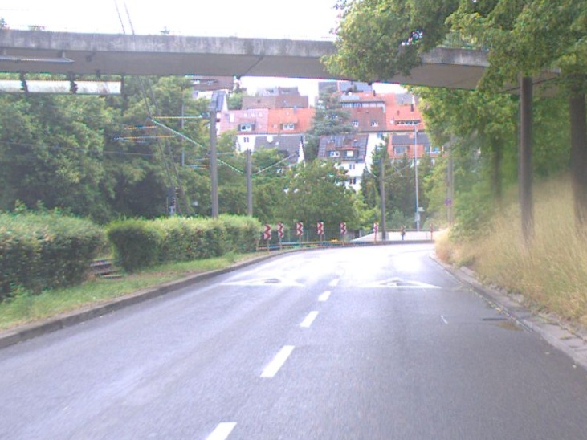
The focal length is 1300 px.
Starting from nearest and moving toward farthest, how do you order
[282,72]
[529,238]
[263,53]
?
1. [529,238]
2. [263,53]
3. [282,72]

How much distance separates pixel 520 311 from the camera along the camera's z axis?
20.0 metres

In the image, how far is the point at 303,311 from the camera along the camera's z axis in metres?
20.2

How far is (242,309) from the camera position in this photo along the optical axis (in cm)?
2095

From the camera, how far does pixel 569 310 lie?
680 inches

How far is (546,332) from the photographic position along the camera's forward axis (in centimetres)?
1654

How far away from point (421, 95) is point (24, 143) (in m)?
42.7

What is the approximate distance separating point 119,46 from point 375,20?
1355 cm

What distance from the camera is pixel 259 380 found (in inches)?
473

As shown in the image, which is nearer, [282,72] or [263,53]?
[263,53]

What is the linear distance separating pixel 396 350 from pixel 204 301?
9036mm

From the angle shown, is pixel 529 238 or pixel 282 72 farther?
pixel 282 72

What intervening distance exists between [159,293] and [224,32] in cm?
833

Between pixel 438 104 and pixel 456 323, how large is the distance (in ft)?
80.1

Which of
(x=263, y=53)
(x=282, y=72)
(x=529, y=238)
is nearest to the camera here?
(x=529, y=238)

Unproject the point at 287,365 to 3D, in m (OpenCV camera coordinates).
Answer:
(-0.06, 1.41, 13.24)

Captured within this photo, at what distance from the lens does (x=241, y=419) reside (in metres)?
9.71

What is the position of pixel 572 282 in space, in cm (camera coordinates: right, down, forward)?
(356, 77, 1638)

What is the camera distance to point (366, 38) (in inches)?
735

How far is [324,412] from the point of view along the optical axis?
32.6ft

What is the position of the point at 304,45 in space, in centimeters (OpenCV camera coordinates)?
(29, -403, 3149)

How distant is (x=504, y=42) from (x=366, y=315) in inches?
178
